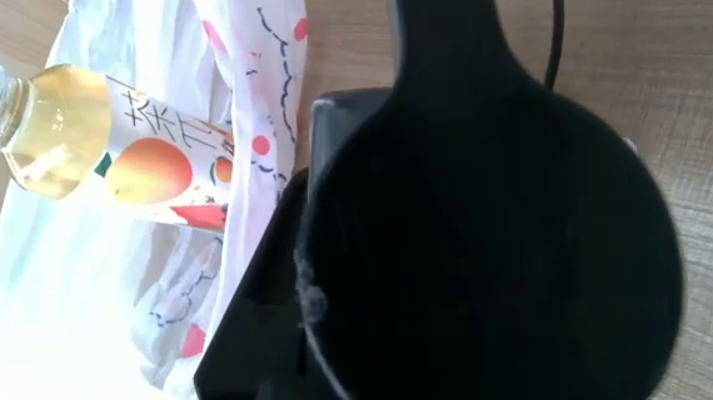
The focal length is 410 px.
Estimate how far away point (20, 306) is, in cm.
29.1
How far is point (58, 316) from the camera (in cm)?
30.7
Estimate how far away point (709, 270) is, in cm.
15.0
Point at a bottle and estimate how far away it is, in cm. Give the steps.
Position in the image: (99, 145)
Opposite edges: (72, 199), (99, 73)
Span in the image = √((99 − 72)² + (199 − 73)²) = 129 px
Actual span ≈ 6.5 cm
Depth = focal length × actual span ÷ span in the image = 410 × 6.5 ÷ 129 = 20.7 cm
